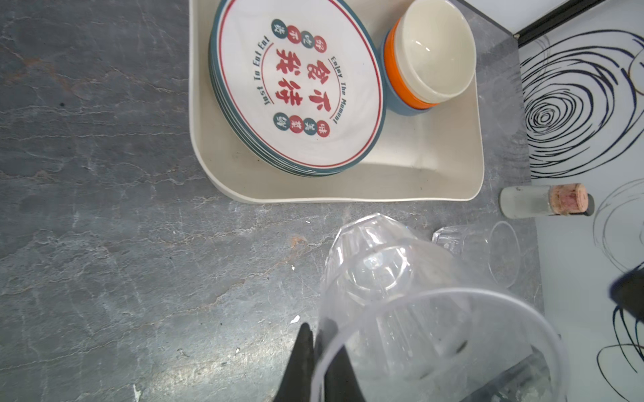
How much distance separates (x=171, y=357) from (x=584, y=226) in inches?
31.89

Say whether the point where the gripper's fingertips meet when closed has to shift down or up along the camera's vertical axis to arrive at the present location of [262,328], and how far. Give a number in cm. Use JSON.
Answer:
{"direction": "down", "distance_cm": 7.2}

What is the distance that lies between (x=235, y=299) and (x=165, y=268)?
0.230 feet

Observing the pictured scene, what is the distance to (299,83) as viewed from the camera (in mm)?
251

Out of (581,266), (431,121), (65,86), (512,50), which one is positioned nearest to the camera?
(65,86)

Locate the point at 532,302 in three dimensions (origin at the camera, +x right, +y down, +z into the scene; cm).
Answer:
(49.0, 21.0, 51.7)

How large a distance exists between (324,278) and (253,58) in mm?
239

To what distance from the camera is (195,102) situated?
15.8 centimetres

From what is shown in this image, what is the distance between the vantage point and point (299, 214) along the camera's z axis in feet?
0.885

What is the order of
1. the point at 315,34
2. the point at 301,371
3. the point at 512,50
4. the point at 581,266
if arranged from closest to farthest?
the point at 301,371
the point at 315,34
the point at 581,266
the point at 512,50

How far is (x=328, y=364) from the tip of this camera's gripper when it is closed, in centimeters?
2.5

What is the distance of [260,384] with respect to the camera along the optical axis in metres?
0.235

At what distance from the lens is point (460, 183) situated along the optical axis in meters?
0.333

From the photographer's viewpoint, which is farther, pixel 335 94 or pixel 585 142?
pixel 585 142

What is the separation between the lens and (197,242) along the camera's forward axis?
0.718ft

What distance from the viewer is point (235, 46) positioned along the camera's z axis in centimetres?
21.2

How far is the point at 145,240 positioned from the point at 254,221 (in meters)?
0.097

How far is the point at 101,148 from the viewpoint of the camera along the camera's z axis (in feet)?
0.628

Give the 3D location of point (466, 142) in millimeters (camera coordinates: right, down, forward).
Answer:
(218, -87, 335)

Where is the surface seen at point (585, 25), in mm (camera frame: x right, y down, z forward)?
(618, -391, 524)

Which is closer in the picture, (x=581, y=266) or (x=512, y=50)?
(x=581, y=266)

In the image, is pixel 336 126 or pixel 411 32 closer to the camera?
pixel 336 126

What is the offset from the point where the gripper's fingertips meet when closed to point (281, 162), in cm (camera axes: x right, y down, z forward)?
(-3.6, -9.0, 12.7)

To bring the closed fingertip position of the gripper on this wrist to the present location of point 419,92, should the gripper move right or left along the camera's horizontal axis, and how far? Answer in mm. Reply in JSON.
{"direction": "right", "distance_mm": 122}

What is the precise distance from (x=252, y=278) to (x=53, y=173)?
0.590 ft

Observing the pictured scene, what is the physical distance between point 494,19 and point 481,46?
0.469 feet

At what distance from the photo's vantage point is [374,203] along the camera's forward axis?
0.324m
